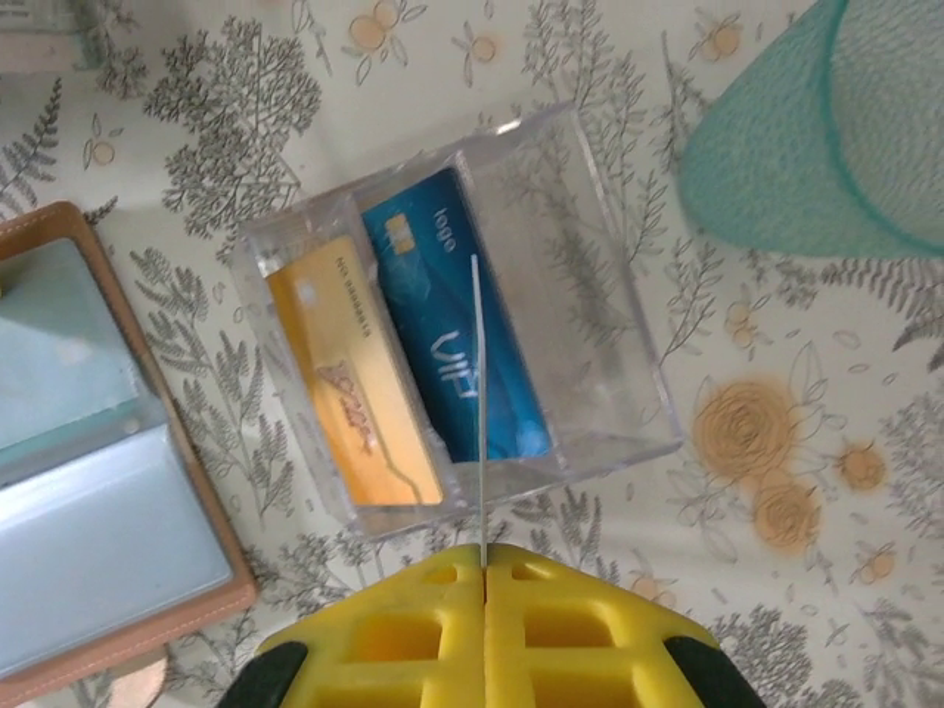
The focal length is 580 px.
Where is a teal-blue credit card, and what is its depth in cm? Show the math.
Position in the image: (424, 236)
Opposite edges: (405, 190), (499, 458)
Size in the image = √((499 - 405)² + (458 - 190)²) = 284 px
Physical size ≈ 8.6 cm
Depth = focal length × physical size / size in the image = 580 × 8.6 / 284 = 17.6 cm
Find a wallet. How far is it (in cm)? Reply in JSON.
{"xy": [123, 559], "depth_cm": 20.4}
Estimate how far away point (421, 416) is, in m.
0.17
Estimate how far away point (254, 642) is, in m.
0.22
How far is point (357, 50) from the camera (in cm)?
20.6
